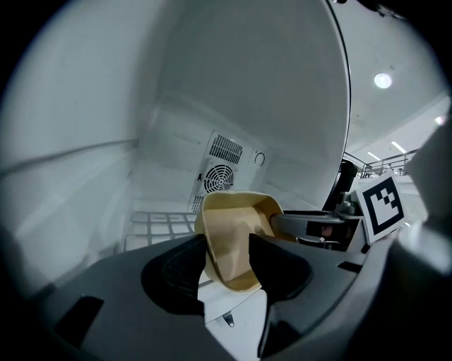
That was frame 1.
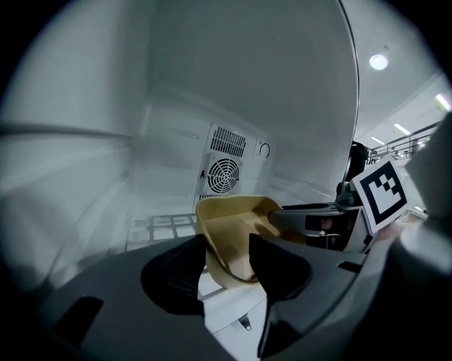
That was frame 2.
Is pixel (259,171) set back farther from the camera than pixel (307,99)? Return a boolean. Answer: true
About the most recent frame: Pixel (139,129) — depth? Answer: 12.1 cm
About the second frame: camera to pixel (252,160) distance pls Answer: 28.0 cm
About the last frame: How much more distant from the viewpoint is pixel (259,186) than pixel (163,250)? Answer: 27.9 cm
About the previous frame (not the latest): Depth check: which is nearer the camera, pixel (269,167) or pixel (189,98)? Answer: pixel (189,98)
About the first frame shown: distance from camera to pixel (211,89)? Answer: 11.9 cm
